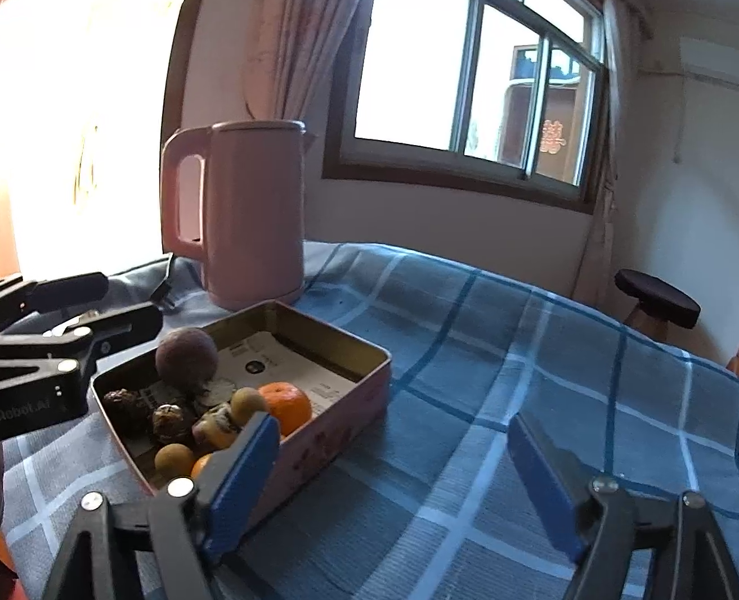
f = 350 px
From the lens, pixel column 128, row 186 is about 87.5 centimetres away.
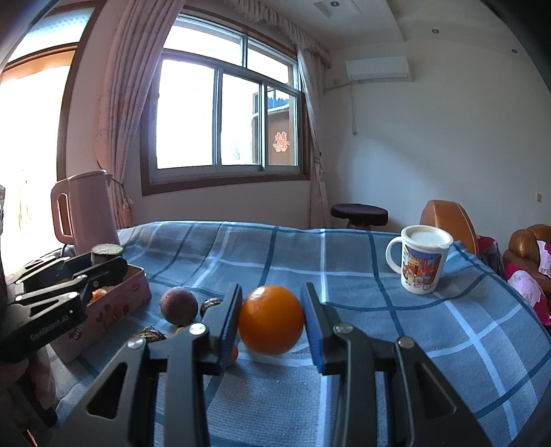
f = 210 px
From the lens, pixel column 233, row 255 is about 42.4 centimetres away.
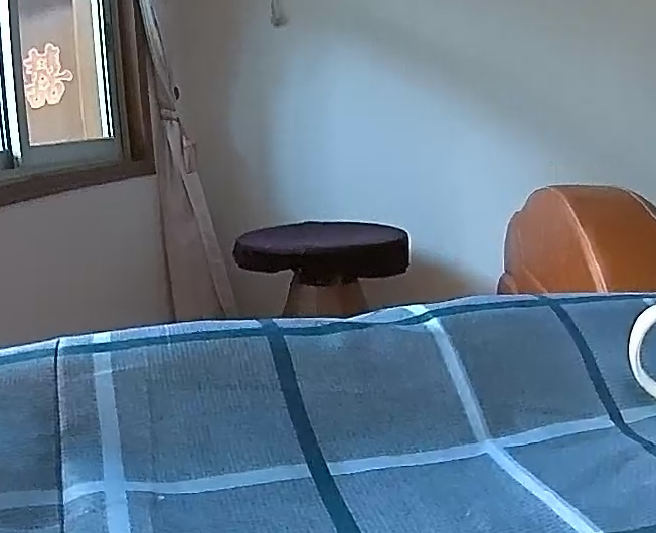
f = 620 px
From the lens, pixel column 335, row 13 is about 242.3 centimetres away.
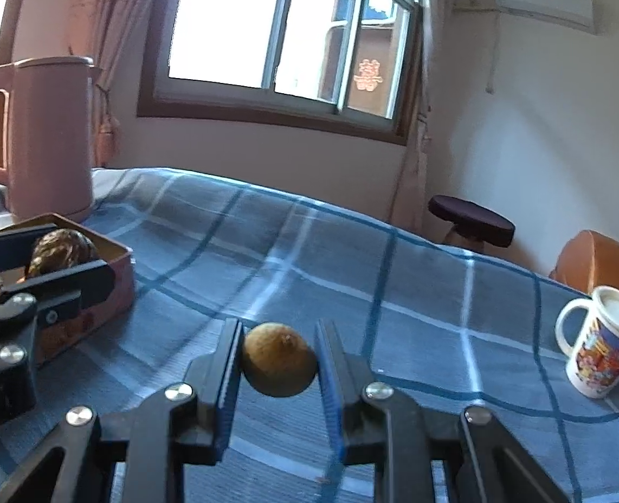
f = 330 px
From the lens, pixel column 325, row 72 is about 167.7 centimetres away.
